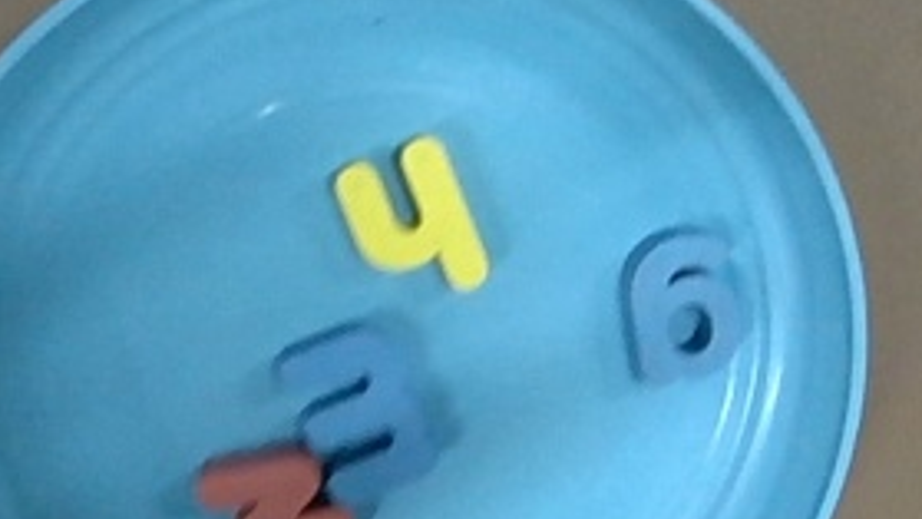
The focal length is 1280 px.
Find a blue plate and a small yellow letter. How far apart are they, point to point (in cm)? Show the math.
Blue plate: pixel (120, 239), depth ≈ 26.2 cm
Small yellow letter: pixel (444, 233), depth ≈ 26.8 cm
Difference across the image ≈ 6.6 cm
Depth difference = 26.8 - 26.2 = 0.6 cm
Straight-line distance = √(difference across the image² + depth difference²) = √(6.6² + 0.6²) = 6.6 cm
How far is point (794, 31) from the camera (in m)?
0.282
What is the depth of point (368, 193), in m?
0.265
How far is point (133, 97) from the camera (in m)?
0.254
